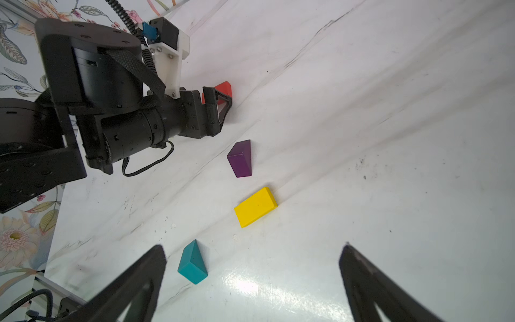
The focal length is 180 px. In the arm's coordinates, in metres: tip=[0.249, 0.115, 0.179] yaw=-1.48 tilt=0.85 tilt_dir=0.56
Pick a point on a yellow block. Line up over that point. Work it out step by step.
Yellow block: pixel (260, 204)
Where the gripper would land: (307, 224)
Gap right in the image ~ -0.061 m
Gap up in the image ~ 0.025 m
Image right, in the arm's axes = (cos(yaw), sin(yaw)) = (cos(-1.48), sin(-1.48)) = (0.091, -0.996)
Image up, in the arm's axes = (-sin(yaw), cos(yaw)) = (0.996, 0.091)
Move = gap right * image right + gap up * image up = -0.061 * (0.091, -0.996) + 0.025 * (0.996, 0.091) = (0.019, 0.063) m
Target = tip + move = (0.249, 0.115) + (0.019, 0.063) = (0.268, 0.178) m
Distance to move = sqrt(0.019**2 + 0.063**2) = 0.066 m
Lined up before the move (within 0.02 m)? 0.066 >= 0.02, so no
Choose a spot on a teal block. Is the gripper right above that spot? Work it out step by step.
Teal block: pixel (192, 270)
Where the gripper would land: (307, 224)
Gap right in the image ~ -0.177 m
Gap up in the image ~ -0.069 m
Image right, in the arm's axes = (cos(yaw), sin(yaw)) = (cos(-1.48), sin(-1.48)) = (0.091, -0.996)
Image up, in the arm's axes = (-sin(yaw), cos(yaw)) = (0.996, 0.091)
Move = gap right * image right + gap up * image up = -0.177 * (0.091, -0.996) + (-0.069) * (0.996, 0.091) = (-0.085, 0.170) m
Target = tip + move = (0.249, 0.115) + (-0.085, 0.170) = (0.164, 0.285) m
Distance to move = sqrt((-0.085)**2 + 0.170**2) = 0.190 m
Lined up (within 0.02 m)? 0.190 >= 0.02, so no
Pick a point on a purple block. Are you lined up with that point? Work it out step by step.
Purple block: pixel (238, 157)
Where the gripper would land: (307, 224)
Gap right in the image ~ -0.089 m
Gap up in the image ~ 0.089 m
Image right, in the arm's axes = (cos(yaw), sin(yaw)) = (cos(-1.48), sin(-1.48)) = (0.091, -0.996)
Image up, in the arm's axes = (-sin(yaw), cos(yaw)) = (0.996, 0.091)
Move = gap right * image right + gap up * image up = -0.089 * (0.091, -0.996) + 0.089 * (0.996, 0.091) = (0.081, 0.097) m
Target = tip + move = (0.249, 0.115) + (0.081, 0.097) = (0.330, 0.212) m
Distance to move = sqrt(0.081**2 + 0.097**2) = 0.126 m
Lined up (within 0.02 m)? 0.126 >= 0.02, so no
